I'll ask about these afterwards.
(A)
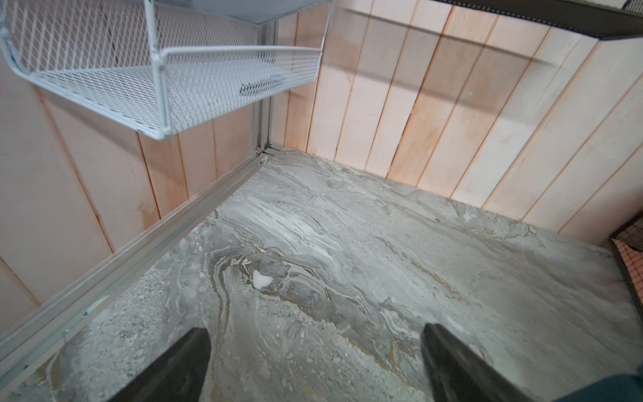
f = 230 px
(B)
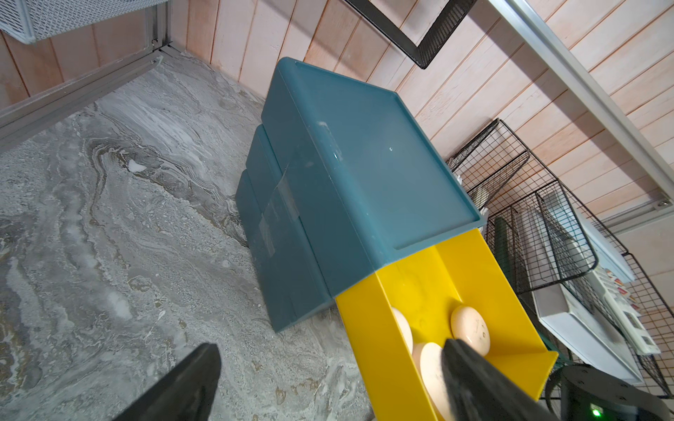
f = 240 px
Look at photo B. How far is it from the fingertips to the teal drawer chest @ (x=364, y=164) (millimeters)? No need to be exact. 140 mm
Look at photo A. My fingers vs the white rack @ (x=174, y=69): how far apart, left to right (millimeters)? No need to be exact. Left: 80 mm
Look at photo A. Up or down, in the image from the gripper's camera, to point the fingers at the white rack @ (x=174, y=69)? Up
